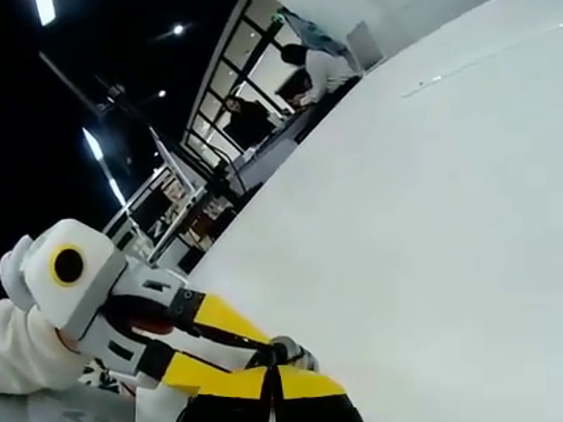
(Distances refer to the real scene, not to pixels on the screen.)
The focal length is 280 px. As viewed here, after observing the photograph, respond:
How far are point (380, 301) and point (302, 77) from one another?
353.3 centimetres

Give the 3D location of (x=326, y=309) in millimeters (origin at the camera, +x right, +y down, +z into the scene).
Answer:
(28, 60, 163)

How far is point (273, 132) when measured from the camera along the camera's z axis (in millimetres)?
2688

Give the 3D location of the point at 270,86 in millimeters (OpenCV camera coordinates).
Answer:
(-143, -1966, 4084)

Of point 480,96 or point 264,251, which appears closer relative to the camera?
point 480,96

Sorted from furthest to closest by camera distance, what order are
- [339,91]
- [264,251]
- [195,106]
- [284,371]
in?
[195,106] > [339,91] > [264,251] > [284,371]

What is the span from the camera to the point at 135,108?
0.793m

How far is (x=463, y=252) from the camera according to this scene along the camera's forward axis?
4.38 inches

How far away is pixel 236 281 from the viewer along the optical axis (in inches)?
13.06

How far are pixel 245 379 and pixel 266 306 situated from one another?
0.456 feet

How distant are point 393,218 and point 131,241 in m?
5.995

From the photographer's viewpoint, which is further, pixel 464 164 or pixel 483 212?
pixel 464 164

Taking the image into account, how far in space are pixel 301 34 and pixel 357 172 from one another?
2365 millimetres

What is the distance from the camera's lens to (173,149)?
0.808 m

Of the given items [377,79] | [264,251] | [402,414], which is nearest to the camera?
[402,414]

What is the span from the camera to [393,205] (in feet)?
0.632

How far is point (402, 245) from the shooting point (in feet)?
0.500

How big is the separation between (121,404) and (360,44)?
2.481 meters

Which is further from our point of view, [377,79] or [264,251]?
[377,79]

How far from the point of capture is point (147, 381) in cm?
13.0

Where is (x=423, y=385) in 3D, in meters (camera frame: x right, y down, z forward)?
(0.054, 0.062, 0.078)

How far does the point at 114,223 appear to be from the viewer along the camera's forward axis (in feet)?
17.148

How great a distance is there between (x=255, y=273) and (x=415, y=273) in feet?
0.674
